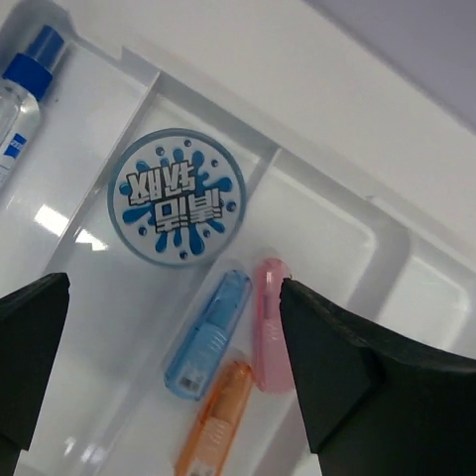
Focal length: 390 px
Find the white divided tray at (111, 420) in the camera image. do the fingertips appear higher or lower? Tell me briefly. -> In the camera image, the fingertips appear higher than the white divided tray at (111, 420).
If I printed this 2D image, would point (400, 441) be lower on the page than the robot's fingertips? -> Yes.
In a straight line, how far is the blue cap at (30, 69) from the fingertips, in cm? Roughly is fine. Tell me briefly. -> Approximately 15 cm.
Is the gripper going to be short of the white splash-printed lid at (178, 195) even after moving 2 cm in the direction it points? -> yes
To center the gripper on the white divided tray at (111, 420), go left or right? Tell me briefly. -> I'd say left.
